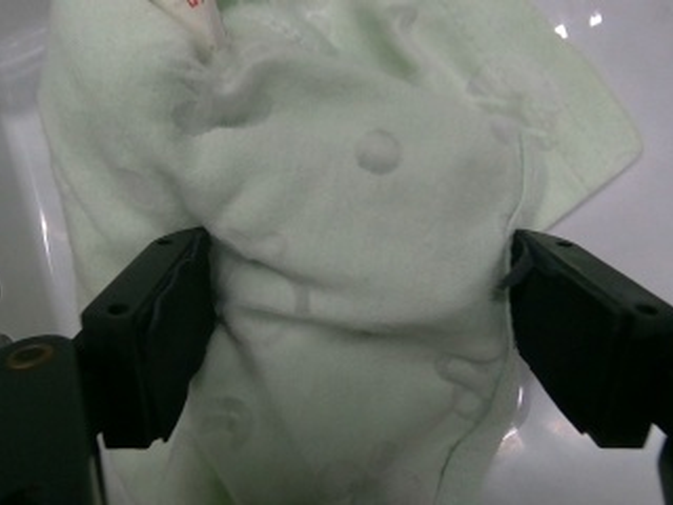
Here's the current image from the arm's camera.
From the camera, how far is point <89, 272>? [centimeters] 10 centimeters
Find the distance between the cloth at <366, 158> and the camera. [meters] 0.09 meters
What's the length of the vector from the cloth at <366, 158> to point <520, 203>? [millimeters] 34 millimeters
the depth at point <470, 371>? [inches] 4 inches
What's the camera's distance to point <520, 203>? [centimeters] 10 centimeters
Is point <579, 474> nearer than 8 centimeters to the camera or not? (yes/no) no
